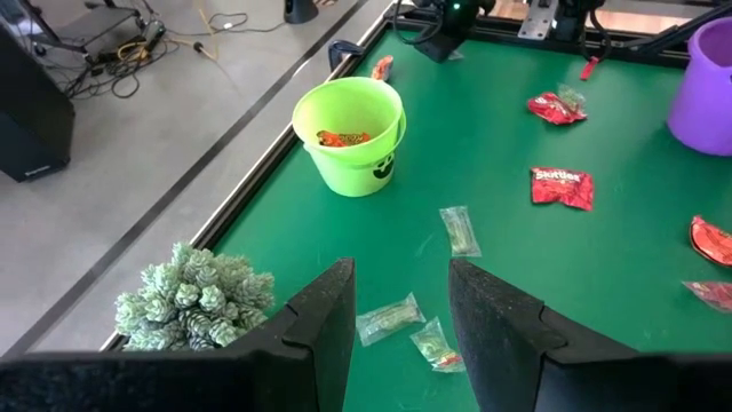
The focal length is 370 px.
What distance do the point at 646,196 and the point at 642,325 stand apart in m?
0.19

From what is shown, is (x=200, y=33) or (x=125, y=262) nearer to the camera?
(x=125, y=262)

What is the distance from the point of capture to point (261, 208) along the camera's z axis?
557 millimetres

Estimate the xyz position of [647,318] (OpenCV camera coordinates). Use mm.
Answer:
(306, 119, 402)

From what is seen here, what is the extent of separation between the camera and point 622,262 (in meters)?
0.44

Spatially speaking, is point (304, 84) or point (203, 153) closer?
point (203, 153)

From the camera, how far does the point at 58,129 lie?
2.02 meters

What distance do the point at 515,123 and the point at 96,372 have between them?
0.65 meters

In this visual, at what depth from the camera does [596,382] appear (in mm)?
48

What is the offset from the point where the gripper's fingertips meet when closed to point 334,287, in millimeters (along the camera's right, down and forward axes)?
(-18, -1, -26)

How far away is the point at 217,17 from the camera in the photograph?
2.85 m

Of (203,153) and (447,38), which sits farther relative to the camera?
(203,153)

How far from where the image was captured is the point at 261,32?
264.5cm

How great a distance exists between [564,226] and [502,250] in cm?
9.1

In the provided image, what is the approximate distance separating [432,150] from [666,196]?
0.32m

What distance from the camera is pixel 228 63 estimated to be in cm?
244.2

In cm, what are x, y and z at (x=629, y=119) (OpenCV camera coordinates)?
(41.2, -14.3, 58.1)

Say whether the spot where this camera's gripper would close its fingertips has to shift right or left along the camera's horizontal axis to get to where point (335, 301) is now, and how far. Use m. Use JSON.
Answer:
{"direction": "left", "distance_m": 0.017}

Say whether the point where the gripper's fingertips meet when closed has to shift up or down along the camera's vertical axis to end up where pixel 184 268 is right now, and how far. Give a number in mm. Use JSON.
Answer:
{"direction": "down", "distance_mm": 36}

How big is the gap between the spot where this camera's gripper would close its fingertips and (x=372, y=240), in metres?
0.39

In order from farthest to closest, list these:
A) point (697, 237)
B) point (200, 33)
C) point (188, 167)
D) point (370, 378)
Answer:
1. point (200, 33)
2. point (188, 167)
3. point (697, 237)
4. point (370, 378)

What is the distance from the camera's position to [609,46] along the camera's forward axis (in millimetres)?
666

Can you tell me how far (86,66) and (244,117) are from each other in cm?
141.8

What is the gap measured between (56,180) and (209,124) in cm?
83.0

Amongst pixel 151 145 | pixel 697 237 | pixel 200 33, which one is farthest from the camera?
pixel 200 33

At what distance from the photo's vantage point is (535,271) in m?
0.45

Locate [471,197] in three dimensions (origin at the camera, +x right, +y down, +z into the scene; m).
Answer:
(0.145, -0.018, 0.526)
